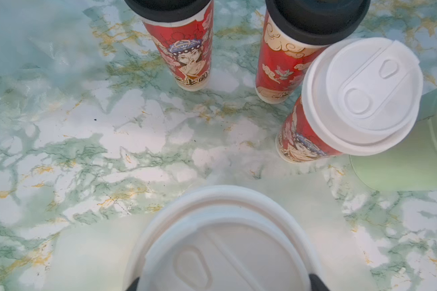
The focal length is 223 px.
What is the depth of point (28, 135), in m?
0.340
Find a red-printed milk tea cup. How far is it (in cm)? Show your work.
Pixel: (223, 278)
Opposite edges: (126, 275), (309, 275)
Span in pixels = 309 − 126 = 183 px
Actual span ≈ 7.8 cm
Distance from the camera = focal length × actual span / span in pixels = 223 × 7.8 / 183 = 9.5 cm
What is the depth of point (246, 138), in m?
0.345
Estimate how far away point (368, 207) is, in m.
0.333
